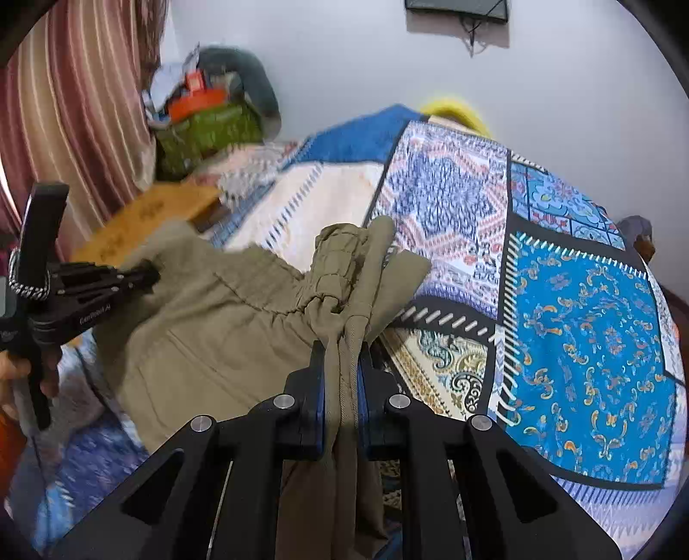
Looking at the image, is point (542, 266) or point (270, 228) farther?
point (270, 228)

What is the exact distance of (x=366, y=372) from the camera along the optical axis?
0.319 ft

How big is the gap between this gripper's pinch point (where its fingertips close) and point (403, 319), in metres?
0.082

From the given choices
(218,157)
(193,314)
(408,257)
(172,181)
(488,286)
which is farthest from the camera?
(172,181)

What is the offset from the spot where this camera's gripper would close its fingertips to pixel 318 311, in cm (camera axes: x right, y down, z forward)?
(-1.1, -2.3, 1.4)

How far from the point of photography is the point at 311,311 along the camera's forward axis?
0.144 meters

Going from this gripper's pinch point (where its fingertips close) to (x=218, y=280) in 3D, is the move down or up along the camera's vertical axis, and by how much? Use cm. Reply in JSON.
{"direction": "up", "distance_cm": 4.1}

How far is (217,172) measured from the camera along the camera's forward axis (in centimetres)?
66.9

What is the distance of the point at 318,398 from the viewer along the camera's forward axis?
82 mm

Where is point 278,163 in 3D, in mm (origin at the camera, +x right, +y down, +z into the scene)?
(-159, -337, 669)

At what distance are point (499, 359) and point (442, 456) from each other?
0.127m

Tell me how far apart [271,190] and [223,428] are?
389 mm

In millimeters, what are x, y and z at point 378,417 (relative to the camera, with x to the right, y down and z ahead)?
(13, 40, 74)

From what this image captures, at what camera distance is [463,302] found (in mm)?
198

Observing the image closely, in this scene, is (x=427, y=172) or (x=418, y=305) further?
(x=427, y=172)

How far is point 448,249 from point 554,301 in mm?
129

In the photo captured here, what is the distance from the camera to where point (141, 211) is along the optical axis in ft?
1.723

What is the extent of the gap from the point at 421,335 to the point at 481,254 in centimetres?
14.4

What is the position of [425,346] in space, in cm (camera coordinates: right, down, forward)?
(6.0, 4.1, 17.1)

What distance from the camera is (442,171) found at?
316 millimetres

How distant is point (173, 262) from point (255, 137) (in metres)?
1.344

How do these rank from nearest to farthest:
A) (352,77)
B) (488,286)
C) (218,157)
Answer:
(488,286), (218,157), (352,77)

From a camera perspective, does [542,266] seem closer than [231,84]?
Yes

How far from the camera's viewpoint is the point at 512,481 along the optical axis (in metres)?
0.044

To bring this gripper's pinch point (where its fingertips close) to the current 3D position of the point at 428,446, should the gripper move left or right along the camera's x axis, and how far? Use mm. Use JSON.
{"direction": "right", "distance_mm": 23}

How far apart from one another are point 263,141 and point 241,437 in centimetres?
162.1

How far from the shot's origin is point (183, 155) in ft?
3.621
